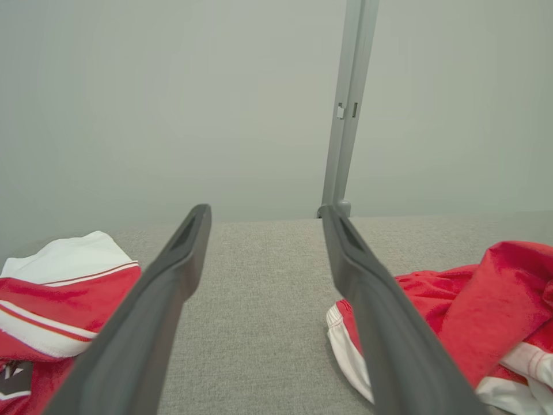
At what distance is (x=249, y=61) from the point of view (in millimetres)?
572

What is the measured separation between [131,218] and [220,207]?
229 millimetres

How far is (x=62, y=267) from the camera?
0.304m

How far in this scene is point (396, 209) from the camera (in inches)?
32.27

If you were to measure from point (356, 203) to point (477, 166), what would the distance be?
344mm

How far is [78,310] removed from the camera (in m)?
0.245

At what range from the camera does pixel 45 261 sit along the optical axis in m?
0.310

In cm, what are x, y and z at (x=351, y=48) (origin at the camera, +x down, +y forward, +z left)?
(-34.0, 59.7, -16.0)

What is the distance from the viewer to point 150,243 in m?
0.366

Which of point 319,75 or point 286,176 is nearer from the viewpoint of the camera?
point 319,75

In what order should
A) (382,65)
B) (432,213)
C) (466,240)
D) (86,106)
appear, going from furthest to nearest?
(432,213), (382,65), (86,106), (466,240)

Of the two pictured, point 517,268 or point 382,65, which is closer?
point 517,268

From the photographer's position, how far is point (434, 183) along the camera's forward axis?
0.796 metres

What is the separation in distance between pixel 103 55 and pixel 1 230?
20.74 inches

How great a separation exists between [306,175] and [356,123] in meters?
0.173

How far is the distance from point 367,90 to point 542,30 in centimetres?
42.9

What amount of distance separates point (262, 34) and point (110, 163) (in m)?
0.440

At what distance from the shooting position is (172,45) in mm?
535

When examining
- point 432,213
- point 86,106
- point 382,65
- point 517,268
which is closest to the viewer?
point 517,268

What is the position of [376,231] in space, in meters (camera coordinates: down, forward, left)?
(0.034, 0.422, -0.146)

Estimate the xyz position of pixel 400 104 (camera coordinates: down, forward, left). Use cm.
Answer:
(-24.6, 67.8, -29.5)

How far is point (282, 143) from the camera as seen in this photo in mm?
666

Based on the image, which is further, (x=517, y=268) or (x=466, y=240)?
(x=466, y=240)
